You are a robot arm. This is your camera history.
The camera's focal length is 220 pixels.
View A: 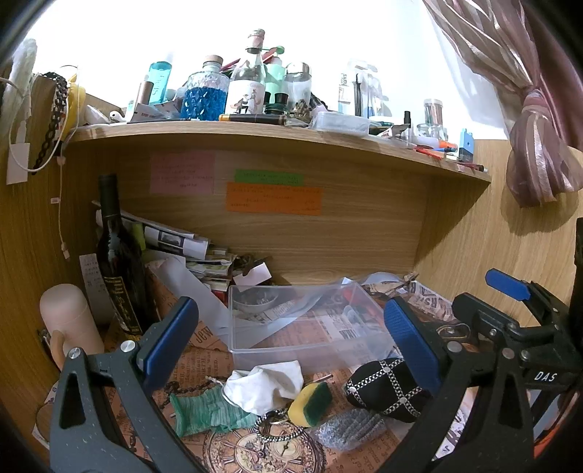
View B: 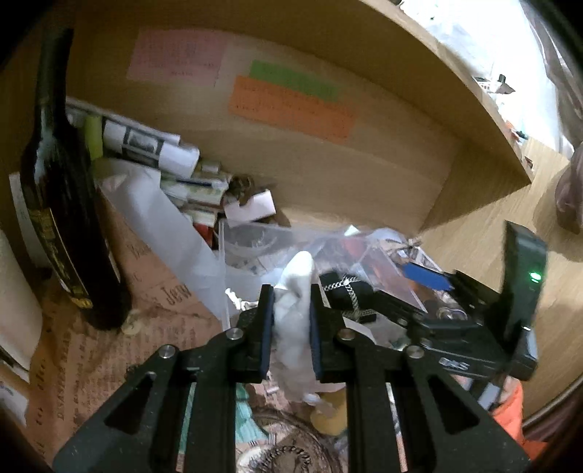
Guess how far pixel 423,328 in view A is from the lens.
Maybe 7.6 cm.
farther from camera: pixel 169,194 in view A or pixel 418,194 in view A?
My answer is pixel 418,194 in view A.
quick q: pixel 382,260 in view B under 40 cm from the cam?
yes
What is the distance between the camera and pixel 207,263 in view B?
It's about 28.3 cm away.
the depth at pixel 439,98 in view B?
20.4 cm from the camera.
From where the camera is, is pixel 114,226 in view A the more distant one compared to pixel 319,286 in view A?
no
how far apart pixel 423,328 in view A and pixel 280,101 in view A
Looks like 34.7 cm.
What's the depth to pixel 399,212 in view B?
49.2 cm from the camera.
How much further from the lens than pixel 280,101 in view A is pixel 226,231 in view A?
16.6 cm more distance.
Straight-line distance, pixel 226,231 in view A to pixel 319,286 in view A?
roughly 22.9 cm
